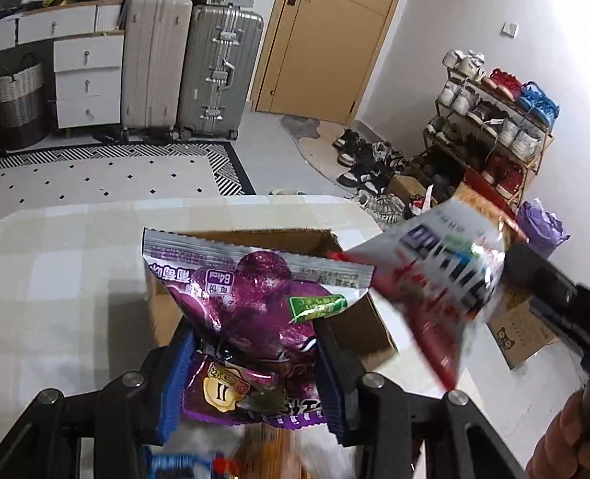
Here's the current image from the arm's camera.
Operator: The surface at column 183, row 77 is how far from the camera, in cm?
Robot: approximately 134.8 cm
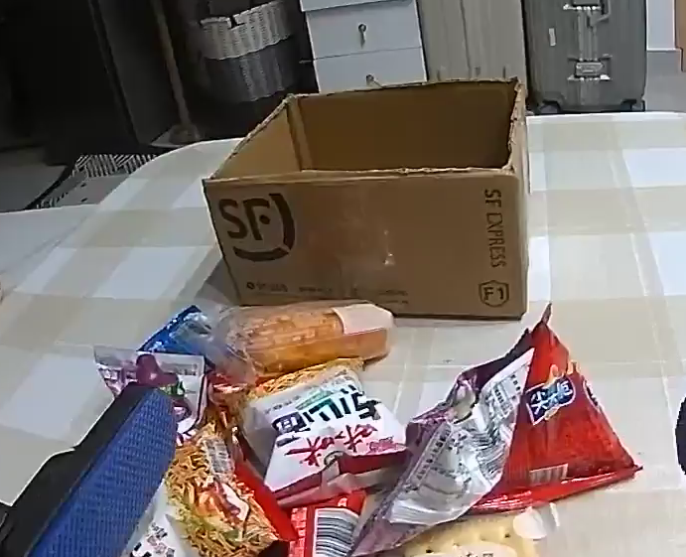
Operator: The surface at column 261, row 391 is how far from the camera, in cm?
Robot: approximately 33.6 cm
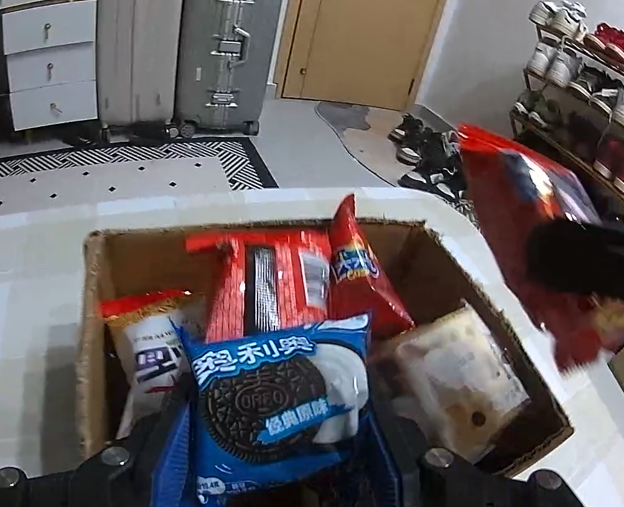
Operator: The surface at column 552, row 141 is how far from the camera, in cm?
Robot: approximately 147.1 cm
